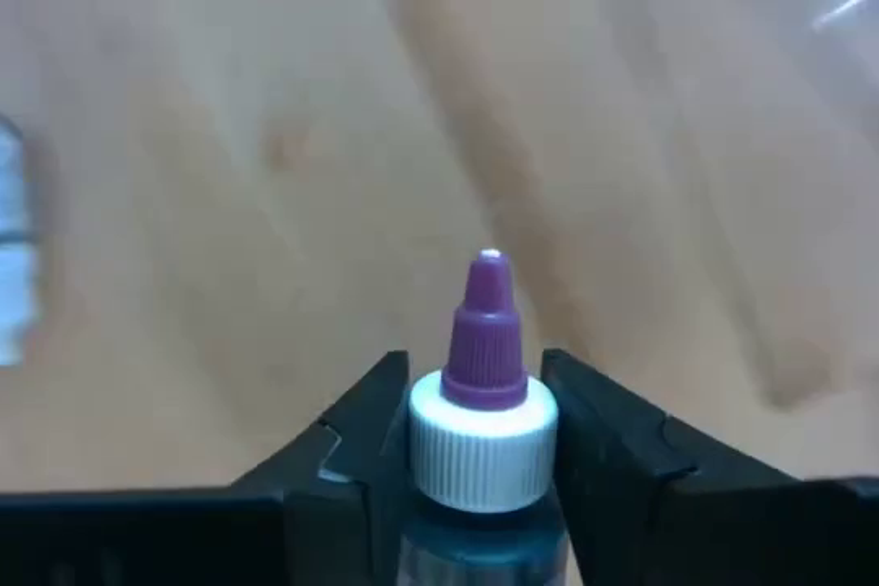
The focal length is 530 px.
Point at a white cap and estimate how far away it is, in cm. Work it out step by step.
Position in the image: (481, 450)
Edge pixels: (411, 438), (554, 448)
Apparent size = √((554 − 411)² + (448 − 438)²) = 143 px
True size ≈ 2.3 cm
Depth = focal length × true size ÷ apparent size = 530 × 2.3 ÷ 143 = 8.5 cm
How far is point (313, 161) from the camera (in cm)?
11.6
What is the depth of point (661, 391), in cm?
13.2
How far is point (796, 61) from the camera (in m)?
0.12
